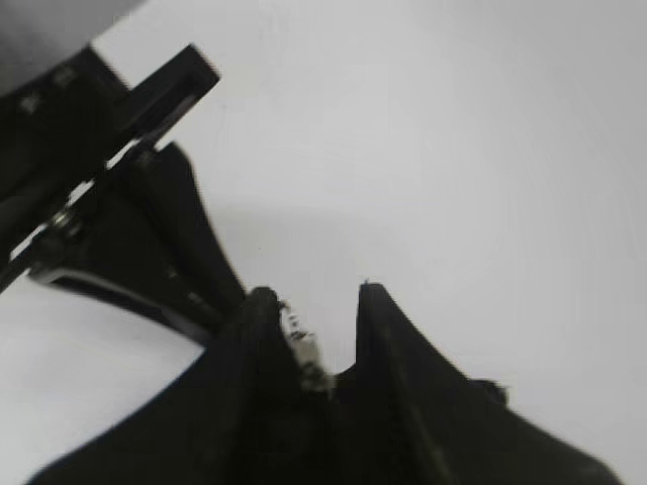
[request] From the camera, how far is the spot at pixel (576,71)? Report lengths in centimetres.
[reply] 56.7 cm from the camera.
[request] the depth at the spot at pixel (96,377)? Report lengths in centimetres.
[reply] Maybe 29.8 cm.
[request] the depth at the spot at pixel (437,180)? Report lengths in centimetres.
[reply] That's 44.2 cm.
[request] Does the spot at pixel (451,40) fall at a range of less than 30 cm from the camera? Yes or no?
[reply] no
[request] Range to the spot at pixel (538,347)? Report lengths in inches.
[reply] Depth: 15.9 in.
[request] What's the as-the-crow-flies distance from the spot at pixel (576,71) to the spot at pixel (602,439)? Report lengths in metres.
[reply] Best guess: 0.391 m.
